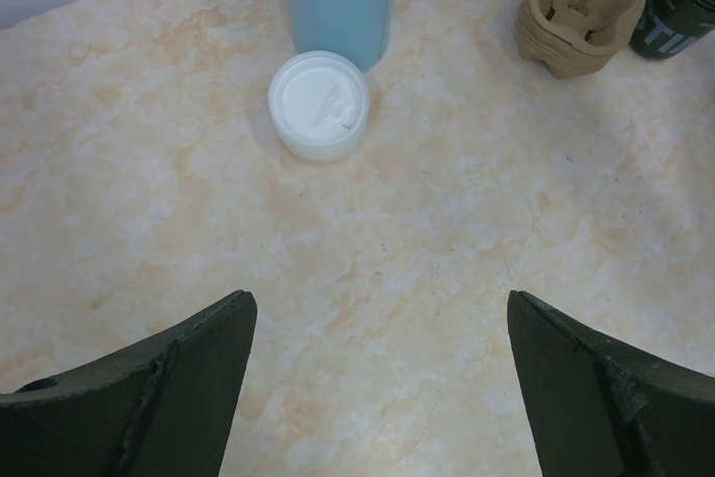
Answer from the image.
[request] How wide do my fingers need to spread to hold the white lid at (319, 92)? Round it.
[reply] Probably around 9 cm.
